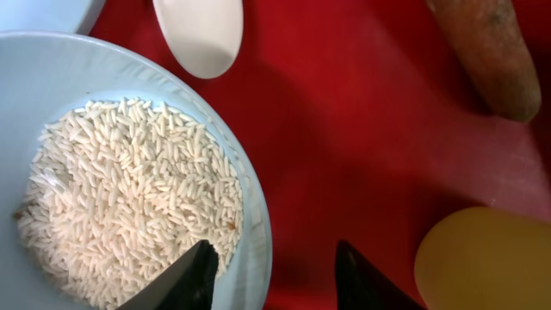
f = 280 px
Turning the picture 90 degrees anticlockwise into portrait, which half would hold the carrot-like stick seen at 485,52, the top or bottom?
Top.
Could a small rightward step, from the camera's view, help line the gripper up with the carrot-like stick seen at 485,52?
Yes.
